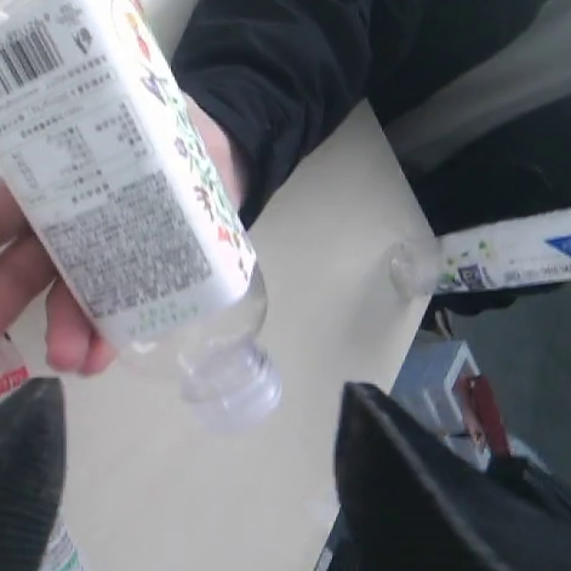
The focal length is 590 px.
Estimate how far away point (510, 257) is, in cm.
54.1
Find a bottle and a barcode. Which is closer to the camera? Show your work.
Bottle: pixel (540, 249), depth ≈ 52.2 cm
Barcode: pixel (20, 57), depth ≈ 14.5 cm
Depths: 14.5 < 52.2
Closer: barcode
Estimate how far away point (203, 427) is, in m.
0.41
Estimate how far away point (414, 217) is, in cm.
66.1
